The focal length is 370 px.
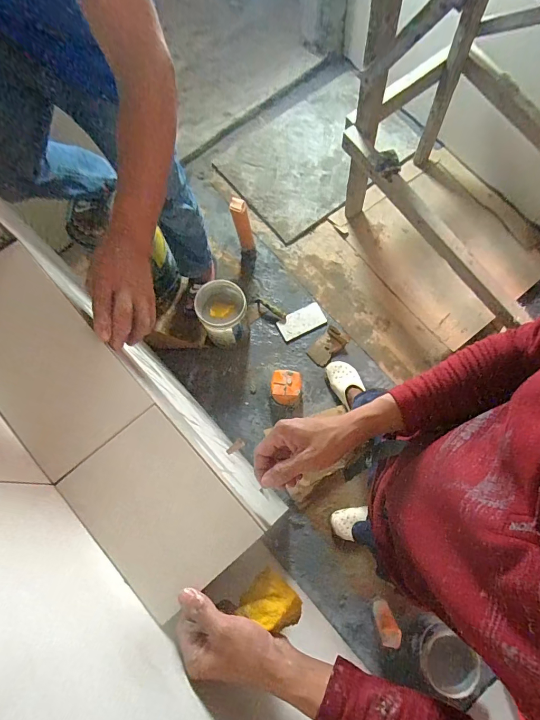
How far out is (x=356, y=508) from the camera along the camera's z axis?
122.2 centimetres

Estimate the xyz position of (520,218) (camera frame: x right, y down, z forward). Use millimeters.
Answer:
(1078, -569, 1586)

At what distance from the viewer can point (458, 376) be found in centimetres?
40.3

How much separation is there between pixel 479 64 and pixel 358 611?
6.326 feet

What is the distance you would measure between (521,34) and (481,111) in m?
0.21

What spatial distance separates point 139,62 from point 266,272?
3.426 feet

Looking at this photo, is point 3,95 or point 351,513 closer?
point 3,95

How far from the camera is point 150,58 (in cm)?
60.7

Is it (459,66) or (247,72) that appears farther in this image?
(247,72)

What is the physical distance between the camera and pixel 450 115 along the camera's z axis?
5.358ft

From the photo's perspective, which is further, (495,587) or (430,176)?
(430,176)

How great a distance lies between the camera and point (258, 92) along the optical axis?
213.9 centimetres

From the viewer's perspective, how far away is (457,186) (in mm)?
1678

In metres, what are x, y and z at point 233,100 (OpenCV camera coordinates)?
(-0.146, -1.199, 2.061)

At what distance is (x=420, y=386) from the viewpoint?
0.41 metres

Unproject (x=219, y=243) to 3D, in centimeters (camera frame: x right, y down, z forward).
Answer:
(-19.7, -47.4, 176.2)

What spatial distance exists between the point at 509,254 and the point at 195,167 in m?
1.42

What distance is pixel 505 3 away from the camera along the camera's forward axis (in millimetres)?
1260

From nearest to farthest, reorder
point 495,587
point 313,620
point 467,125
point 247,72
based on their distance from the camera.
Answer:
1. point 495,587
2. point 313,620
3. point 467,125
4. point 247,72

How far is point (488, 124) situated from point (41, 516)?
72.37 inches

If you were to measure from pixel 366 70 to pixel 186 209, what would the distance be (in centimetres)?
66.6

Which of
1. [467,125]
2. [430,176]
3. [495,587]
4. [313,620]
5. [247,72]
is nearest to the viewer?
[495,587]

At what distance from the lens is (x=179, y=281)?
1636 millimetres
